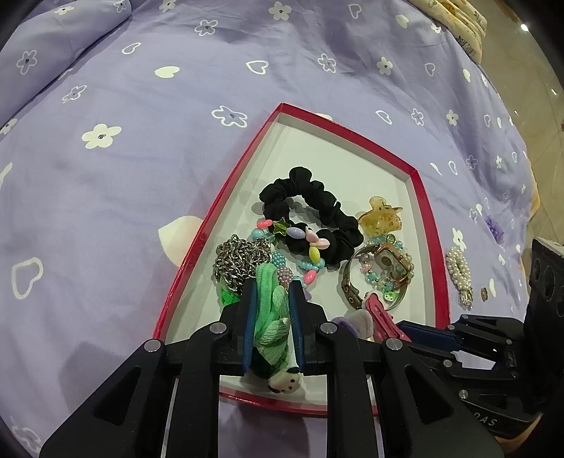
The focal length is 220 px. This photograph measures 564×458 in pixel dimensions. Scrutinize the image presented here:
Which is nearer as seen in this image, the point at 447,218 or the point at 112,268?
the point at 112,268

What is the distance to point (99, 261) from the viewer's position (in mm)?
108

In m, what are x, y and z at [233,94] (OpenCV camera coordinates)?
(-0.050, -0.179, 0.239)

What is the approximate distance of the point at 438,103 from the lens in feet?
1.164

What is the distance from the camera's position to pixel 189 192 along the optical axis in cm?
15.6

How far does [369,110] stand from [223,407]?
1.447 ft

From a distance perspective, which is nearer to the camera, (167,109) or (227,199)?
(227,199)

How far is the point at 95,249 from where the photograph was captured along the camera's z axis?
4.37 inches

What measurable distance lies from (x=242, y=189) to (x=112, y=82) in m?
0.266

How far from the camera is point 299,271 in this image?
0.502ft

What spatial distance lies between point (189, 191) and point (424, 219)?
0.254 metres

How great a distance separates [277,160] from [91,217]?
0.584 ft

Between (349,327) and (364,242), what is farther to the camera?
(364,242)

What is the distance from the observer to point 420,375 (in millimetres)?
47

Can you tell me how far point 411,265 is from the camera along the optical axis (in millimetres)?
159

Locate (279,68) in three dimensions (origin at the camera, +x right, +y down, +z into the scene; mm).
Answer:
(12, -267, 283)

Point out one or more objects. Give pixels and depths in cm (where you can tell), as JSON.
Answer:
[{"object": "red tray", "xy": [218, 208], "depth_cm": 14.1}, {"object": "green braided hair tie", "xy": [273, 316]}]

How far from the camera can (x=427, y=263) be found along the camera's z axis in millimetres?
188
